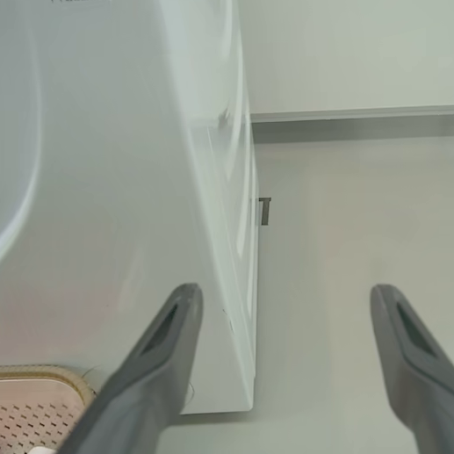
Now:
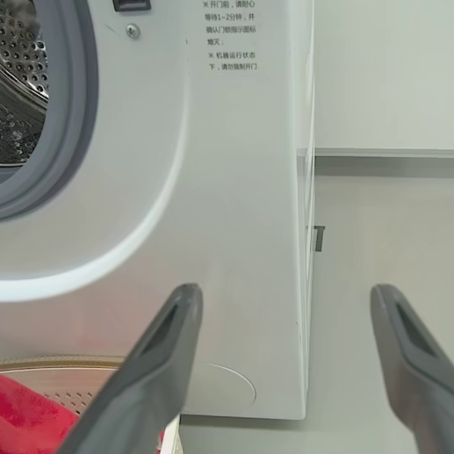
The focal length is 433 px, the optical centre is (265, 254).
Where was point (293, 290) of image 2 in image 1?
[212, 273]
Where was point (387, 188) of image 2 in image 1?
[336, 153]
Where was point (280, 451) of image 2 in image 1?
[229, 446]
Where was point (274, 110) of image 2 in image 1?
[144, 51]
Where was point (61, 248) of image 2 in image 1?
out of view
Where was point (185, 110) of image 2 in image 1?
[33, 59]
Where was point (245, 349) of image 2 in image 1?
hidden
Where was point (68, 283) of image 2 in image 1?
out of view
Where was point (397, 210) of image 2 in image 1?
[346, 175]
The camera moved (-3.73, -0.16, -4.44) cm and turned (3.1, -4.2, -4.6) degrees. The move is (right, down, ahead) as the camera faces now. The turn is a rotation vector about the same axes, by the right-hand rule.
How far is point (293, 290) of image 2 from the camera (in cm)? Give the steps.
In image 1: (212, 273)
Lens distortion: small
With the camera's turn undone = (212, 273) rotated by (-3.1, 4.2, 4.6) degrees = (242, 293)
Parallax in x = 242 - 293 = -51 px
Pixels from centre = 242 - 265 = -23 px
Depth = (focal length * move right - pixels from centre * move ahead) / parallax = (433 * (-3.73) - (-23) * (-4.44)) / (-51) = (-1615.09 - 102.12) / (-51) = -1717.21 / (-51) = 33.7 cm
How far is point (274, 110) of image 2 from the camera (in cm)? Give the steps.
In image 1: (144, 51)
Lens distortion: small
With the camera's turn undone = (144, 51) rotated by (-3.1, 4.2, 4.6) degrees = (195, 74)
Parallax in x = 195 - 274 = -79 px
Pixels from centre = 195 - 265 = -70 px
Depth = (focal length * move right - pixels from centre * move ahead) / parallax = (433 * (-3.73) - (-70) * (-4.44)) / (-79) = (-1615.09 - 310.8) / (-79) = -1925.89 / (-79) = 24.4 cm
